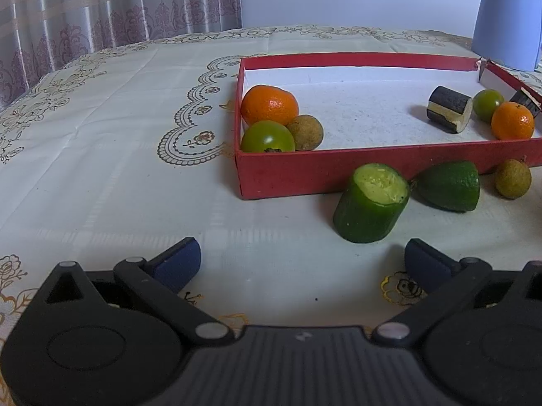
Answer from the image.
Which one's nearer, the green cut fruit at <373, 202> or the orange at <264, 103>?
green cut fruit
How wide do my fingers need to spread to hold the green cut fruit at <373, 202>? Give it in centimeters. Roughly is fine. Leave out the unit.
3
Guess how far the blue kettle is from the lens. Give it in centimeters. Roughly is fine. Leave out the unit.
45
